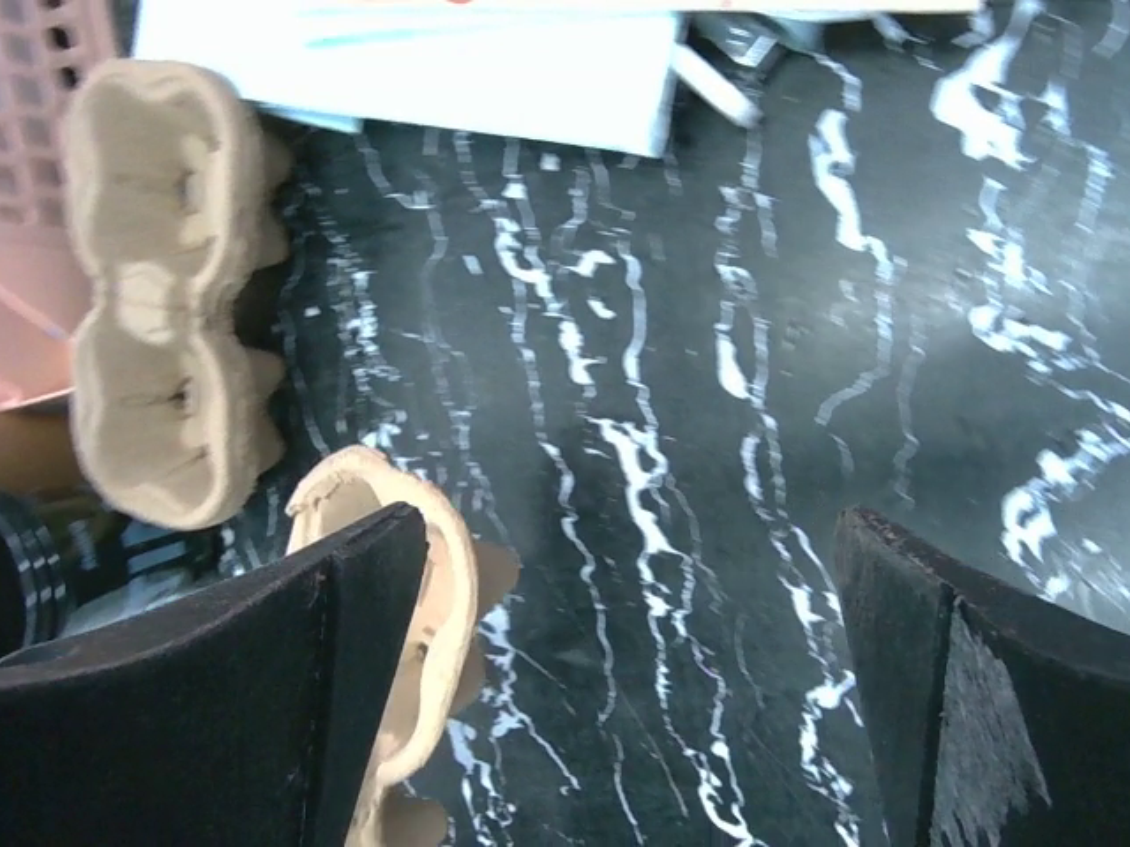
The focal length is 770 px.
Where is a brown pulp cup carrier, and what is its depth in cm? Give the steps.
Location: (175, 163)
Edge pixels: (178, 64), (178, 528)
Span in pixels = 528 - 64 = 464 px
Real span ≈ 21.2 cm
Depth = focal length × real span / span in pixels = 770 × 21.2 / 464 = 35.2 cm
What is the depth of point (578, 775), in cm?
36.8
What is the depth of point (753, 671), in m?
0.33
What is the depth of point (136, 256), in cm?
37.4
